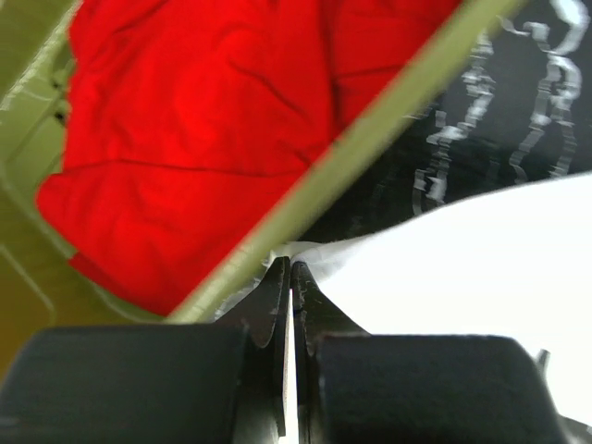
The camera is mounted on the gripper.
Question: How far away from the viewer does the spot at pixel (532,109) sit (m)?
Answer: 0.242 m

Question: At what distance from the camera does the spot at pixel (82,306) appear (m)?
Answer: 0.264 m

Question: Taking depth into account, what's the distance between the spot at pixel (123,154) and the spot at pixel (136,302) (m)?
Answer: 0.104 m

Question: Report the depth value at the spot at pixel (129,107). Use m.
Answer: 0.243 m

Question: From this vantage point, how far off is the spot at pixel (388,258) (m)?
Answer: 0.165 m

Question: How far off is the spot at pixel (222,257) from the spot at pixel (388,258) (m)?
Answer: 0.116 m

